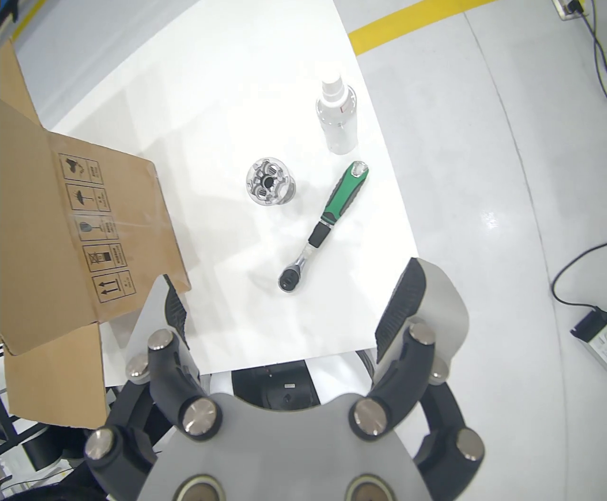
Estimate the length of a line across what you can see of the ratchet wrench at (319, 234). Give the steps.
Physical size ≈ 20.1 cm
Opposite edges: (285, 290), (363, 162)
Size in pixels = sqrt((363 - 285)^2 + (290 - 162)^2) = 150 px
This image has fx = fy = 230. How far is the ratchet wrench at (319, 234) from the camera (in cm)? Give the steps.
Depth = focal length * physical size / size in pixels = 230 * 20.1 / 150 = 30.8 cm
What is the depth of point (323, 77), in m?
0.179
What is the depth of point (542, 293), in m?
0.752
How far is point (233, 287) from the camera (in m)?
0.387
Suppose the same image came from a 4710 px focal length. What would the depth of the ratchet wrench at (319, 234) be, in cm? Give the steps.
Depth = focal length * physical size / size in pixels = 4710 * 20.1 / 150 = 631.1 cm
